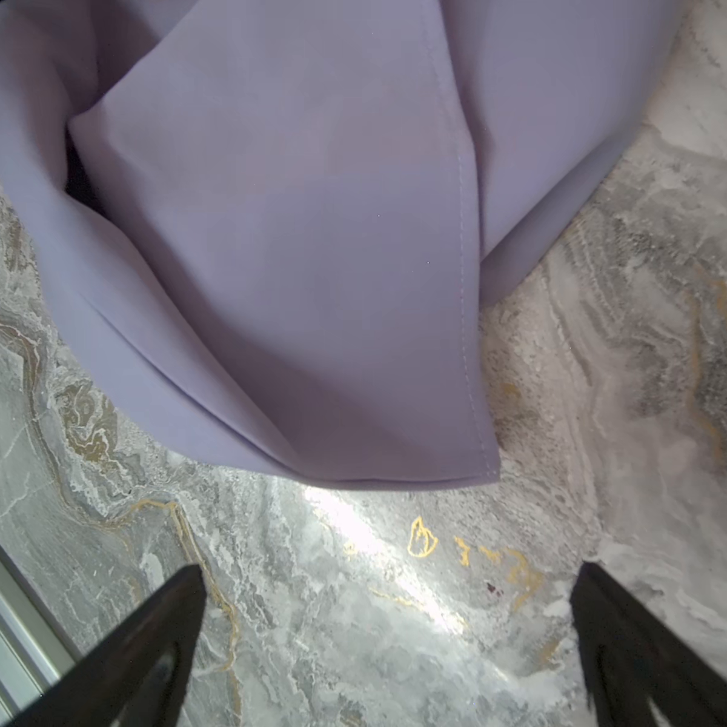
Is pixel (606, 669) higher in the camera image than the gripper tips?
No.
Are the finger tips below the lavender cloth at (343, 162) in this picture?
Yes.
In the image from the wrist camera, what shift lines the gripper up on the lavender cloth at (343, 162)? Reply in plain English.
The move is 1.6 cm left and 8.0 cm up.
